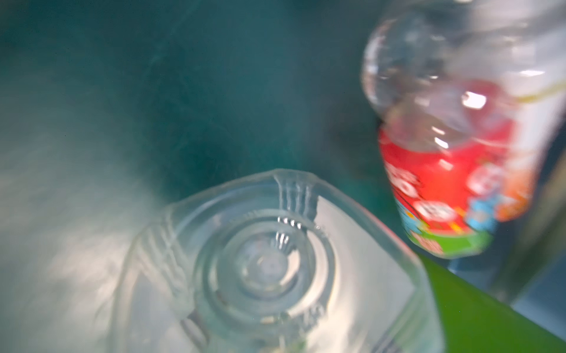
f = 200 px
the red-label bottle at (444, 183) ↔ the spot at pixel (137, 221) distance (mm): 157
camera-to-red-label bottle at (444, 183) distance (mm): 109
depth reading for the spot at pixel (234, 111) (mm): 91
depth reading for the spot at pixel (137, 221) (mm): 90
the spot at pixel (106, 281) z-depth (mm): 94
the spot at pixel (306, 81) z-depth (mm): 101
